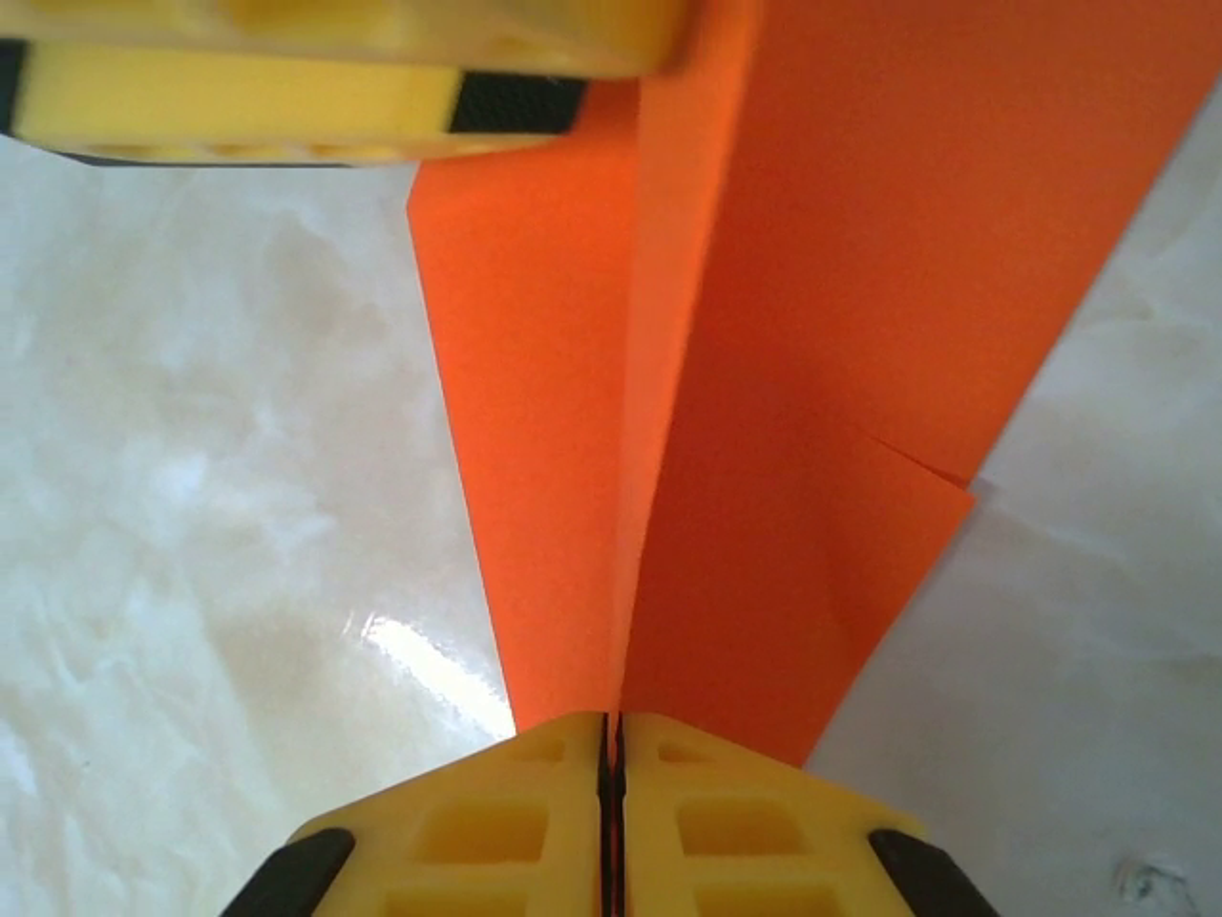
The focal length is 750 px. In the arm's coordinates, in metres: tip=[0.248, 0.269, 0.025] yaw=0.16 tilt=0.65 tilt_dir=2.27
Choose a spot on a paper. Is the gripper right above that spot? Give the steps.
Paper: pixel (860, 289)
Where the gripper would land: (653, 722)
Offset right in the image ≈ 0.031 m
Offset up in the image ≈ 0.059 m
Image right, in the arm's axes = (cos(yaw), sin(yaw)) = (cos(0.16), sin(0.16)) = (0.987, 0.159)
Image up, in the arm's axes = (-sin(yaw), cos(yaw)) = (-0.159, 0.987)
Move = offset right × image right + offset up × image up = 0.031 × (0.987, 0.159) + 0.059 × (-0.159, 0.987) = (0.021, 0.063) m
Target = tip + move = (0.248, 0.269) + (0.021, 0.063) = (0.269, 0.332) m
Distance to move = √(0.021² + 0.063²) = 0.066 m
Lined up (within 0.02 m)? 0.066 ≥ 0.02, so no
